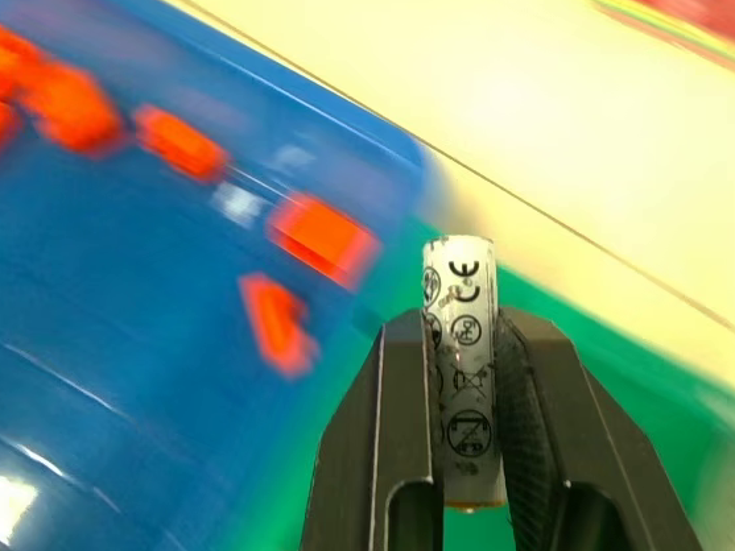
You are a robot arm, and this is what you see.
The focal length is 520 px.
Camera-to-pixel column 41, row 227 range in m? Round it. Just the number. 0.21
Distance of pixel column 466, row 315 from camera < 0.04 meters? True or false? False.
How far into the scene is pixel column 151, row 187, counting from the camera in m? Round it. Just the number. 0.22
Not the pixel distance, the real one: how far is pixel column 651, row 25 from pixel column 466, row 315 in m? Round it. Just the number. 0.31
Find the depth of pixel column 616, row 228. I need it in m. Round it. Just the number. 0.26
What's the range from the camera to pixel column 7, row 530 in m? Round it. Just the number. 0.17
